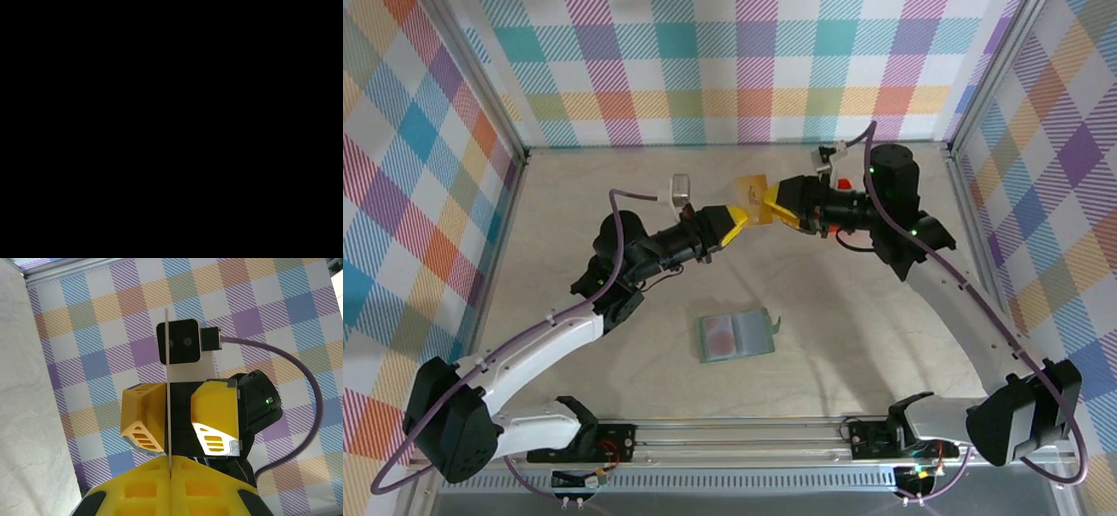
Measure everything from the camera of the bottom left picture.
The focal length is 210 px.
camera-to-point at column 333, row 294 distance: 68.9 centimetres
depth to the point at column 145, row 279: 71.3 centimetres
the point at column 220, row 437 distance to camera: 12.7 centimetres
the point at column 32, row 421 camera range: 51.5 centimetres
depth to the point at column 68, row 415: 72.2 centimetres
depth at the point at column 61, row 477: 57.1 centimetres
